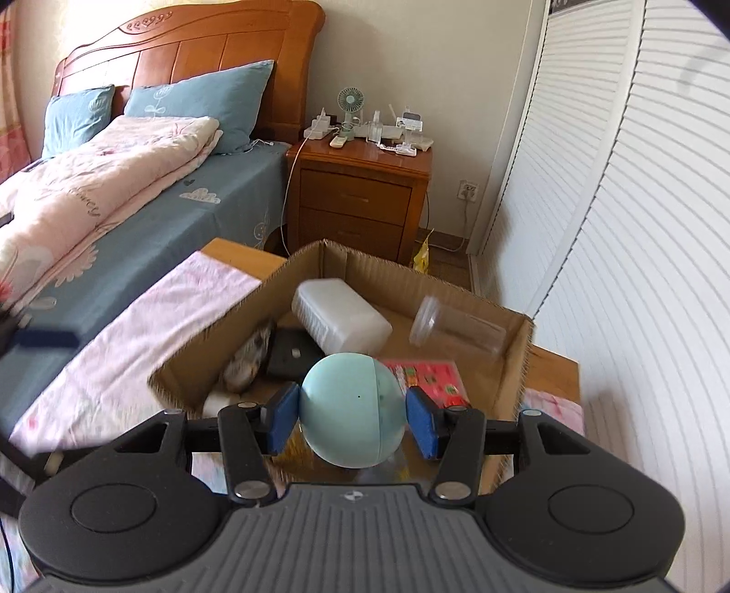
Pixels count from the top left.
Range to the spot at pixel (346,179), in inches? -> 40.9 inches
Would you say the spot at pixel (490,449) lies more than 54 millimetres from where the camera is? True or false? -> True
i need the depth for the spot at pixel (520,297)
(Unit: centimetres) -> 88.7 centimetres
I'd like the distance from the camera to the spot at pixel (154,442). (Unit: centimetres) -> 7.5 centimetres
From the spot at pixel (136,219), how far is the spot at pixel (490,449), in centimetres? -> 86.3 centimetres
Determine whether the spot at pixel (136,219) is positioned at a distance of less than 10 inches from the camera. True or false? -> False
